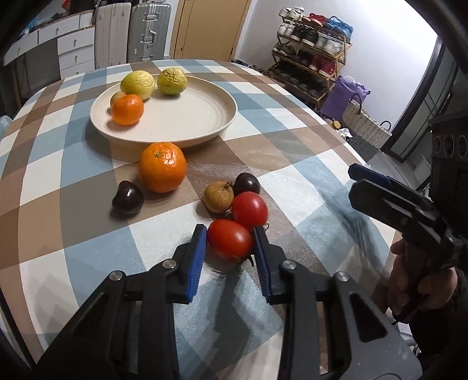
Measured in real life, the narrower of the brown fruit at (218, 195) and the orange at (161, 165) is the brown fruit.
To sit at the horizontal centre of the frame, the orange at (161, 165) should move right.
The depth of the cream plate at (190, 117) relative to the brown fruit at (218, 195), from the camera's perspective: farther.
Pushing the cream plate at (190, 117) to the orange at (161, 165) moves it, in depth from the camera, closer
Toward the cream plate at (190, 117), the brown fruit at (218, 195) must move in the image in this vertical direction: up.
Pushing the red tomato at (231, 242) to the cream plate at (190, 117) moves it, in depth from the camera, farther
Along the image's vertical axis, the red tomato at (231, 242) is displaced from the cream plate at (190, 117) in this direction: down.
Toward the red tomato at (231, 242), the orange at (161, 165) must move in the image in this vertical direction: down.
